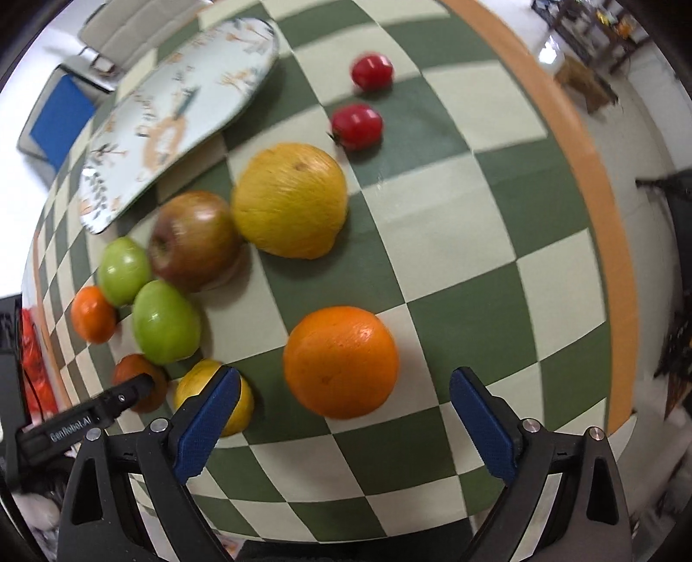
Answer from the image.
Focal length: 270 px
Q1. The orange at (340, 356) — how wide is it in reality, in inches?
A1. 2.3 inches

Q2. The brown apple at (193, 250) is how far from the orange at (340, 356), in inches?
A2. 3.8 inches

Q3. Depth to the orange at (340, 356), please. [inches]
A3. 4.9 inches

